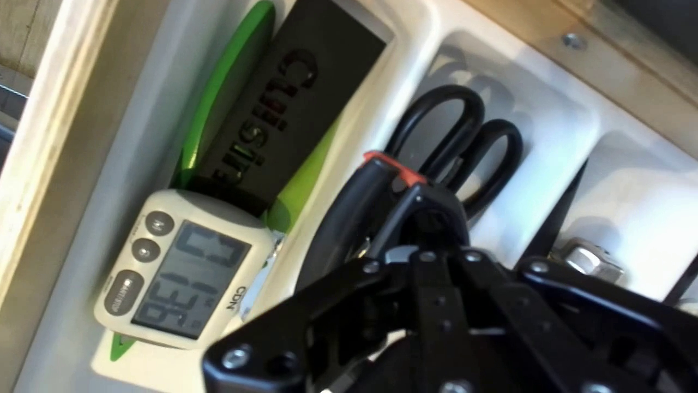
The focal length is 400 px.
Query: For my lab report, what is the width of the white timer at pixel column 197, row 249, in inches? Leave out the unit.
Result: 2.4
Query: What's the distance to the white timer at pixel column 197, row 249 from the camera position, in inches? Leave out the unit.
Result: 7.5
